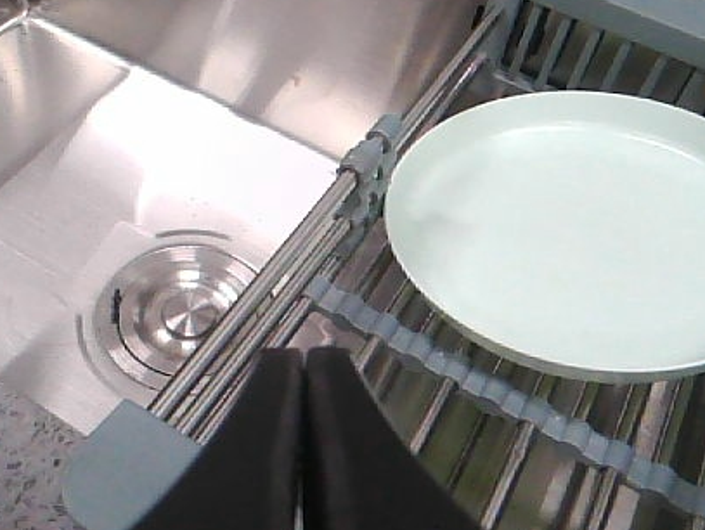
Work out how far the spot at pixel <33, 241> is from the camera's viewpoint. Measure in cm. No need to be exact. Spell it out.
Fifty-three centimetres
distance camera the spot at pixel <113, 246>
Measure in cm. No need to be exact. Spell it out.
Fifty-three centimetres
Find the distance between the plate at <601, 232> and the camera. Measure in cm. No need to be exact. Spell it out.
Thirty-nine centimetres
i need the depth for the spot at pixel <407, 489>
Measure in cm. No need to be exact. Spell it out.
Eight centimetres
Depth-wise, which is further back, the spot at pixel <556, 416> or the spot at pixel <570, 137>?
The spot at pixel <570, 137>
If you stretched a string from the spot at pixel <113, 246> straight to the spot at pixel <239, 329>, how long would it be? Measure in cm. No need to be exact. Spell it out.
Twenty-seven centimetres
